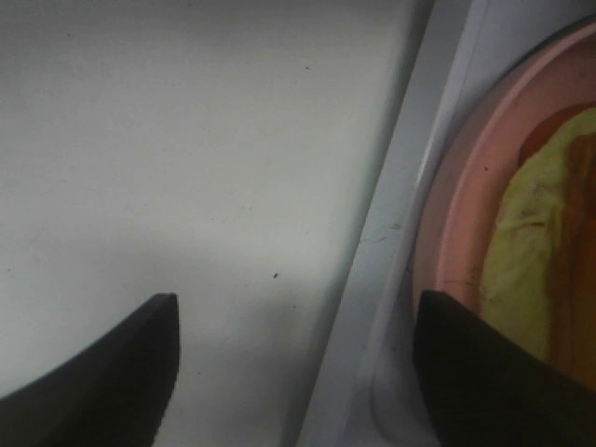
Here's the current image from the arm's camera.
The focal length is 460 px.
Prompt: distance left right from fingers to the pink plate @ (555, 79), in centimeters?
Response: right: 11.5 centimeters

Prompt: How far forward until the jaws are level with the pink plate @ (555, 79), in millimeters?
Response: approx. 108 millimeters

